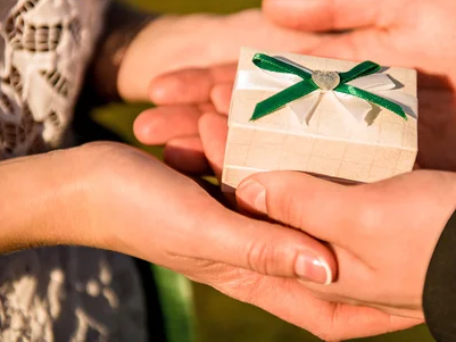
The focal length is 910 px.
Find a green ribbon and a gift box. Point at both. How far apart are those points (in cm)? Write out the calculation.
Green ribbon: at (313, 86), depth ≈ 40.2 cm
Gift box: at (320, 118), depth ≈ 39.2 cm
Difference across the image ≈ 1.4 cm
Depth difference = 40.2 - 39.2 = 1.0 cm
Total distance = √(difference across the image² + depth difference²) = √(1.4² + 1.0²) = 1.7 cm
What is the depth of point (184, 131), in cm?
44.5
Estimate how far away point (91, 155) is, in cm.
39.2
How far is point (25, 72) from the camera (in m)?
0.41
